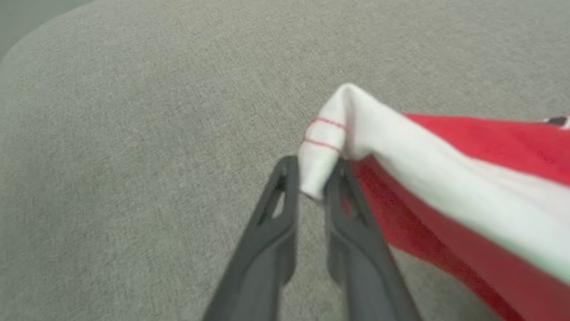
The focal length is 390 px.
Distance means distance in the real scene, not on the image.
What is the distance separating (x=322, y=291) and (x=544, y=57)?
0.219 m

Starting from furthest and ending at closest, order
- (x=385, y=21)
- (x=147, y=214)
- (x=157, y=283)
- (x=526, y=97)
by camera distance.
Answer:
(x=385, y=21) > (x=526, y=97) > (x=147, y=214) > (x=157, y=283)

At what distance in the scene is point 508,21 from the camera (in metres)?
0.279

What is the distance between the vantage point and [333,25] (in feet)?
0.923

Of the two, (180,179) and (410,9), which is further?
(410,9)

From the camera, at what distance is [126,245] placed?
0.182 m

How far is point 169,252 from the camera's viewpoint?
176 millimetres

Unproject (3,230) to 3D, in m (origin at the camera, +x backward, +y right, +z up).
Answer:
(-0.203, -0.140, -0.035)

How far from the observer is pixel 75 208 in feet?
0.661

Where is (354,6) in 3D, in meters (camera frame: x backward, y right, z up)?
(-0.299, 0.054, 0.121)

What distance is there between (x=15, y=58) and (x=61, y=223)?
186 millimetres

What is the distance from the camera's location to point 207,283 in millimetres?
164

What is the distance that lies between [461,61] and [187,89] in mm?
176

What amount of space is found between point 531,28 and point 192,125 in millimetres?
254

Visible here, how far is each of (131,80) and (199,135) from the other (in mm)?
79

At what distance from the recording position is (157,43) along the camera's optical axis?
0.939ft

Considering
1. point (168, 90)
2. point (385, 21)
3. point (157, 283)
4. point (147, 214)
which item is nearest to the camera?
point (157, 283)

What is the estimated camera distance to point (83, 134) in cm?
23.4

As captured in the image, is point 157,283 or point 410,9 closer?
point 157,283

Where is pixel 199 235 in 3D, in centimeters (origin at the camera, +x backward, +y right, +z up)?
(-17.8, -3.8, -3.4)

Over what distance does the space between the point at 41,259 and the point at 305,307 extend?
12.6cm

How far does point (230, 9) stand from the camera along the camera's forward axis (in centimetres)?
31.1

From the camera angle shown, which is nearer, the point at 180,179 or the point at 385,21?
the point at 180,179
